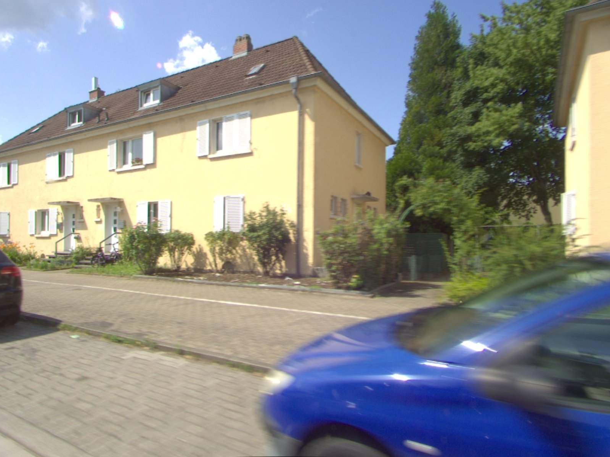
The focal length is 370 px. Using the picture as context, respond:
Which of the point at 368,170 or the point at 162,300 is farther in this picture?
the point at 368,170

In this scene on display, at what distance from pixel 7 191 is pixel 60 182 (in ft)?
18.8

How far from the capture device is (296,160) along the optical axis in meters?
12.3

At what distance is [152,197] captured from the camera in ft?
51.0

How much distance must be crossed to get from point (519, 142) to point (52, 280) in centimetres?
1962

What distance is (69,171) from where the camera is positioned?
18396 millimetres

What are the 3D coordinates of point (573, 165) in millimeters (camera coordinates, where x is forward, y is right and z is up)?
(13005, 8847, 1989)

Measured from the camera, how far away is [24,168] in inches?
811

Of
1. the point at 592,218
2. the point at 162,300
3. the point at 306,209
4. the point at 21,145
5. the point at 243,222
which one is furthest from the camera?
the point at 21,145

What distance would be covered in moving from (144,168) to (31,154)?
9.77 m

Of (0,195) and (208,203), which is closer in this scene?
(208,203)

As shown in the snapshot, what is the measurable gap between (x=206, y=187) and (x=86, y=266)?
6.54 m

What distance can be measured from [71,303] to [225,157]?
767 centimetres

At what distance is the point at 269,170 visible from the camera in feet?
42.0

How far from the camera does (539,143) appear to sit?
18.9m

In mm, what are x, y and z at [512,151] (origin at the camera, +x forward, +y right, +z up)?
(17626, 9355, 3348)

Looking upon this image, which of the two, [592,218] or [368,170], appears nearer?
[592,218]

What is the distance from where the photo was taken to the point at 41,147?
64.2 feet

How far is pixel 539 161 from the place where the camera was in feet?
67.2

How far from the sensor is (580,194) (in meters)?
10.9

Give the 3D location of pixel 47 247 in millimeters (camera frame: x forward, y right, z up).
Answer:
(19248, -13824, -989)

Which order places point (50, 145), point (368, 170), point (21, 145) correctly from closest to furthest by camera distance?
1. point (368, 170)
2. point (50, 145)
3. point (21, 145)

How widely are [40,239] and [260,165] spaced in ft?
48.1
